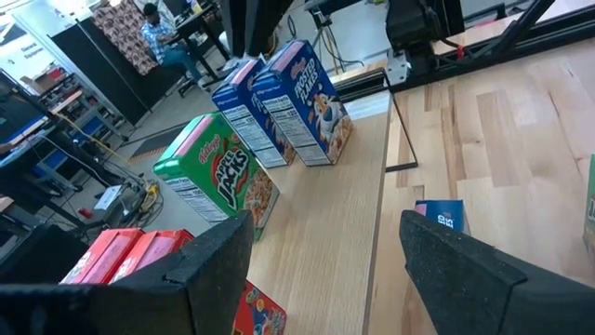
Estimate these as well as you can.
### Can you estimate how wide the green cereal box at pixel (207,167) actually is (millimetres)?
79

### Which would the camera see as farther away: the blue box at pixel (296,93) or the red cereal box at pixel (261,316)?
blue box

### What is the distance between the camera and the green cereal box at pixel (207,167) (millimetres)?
276

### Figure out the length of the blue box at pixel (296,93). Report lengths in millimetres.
134

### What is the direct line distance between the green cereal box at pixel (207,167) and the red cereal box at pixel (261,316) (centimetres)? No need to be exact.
14

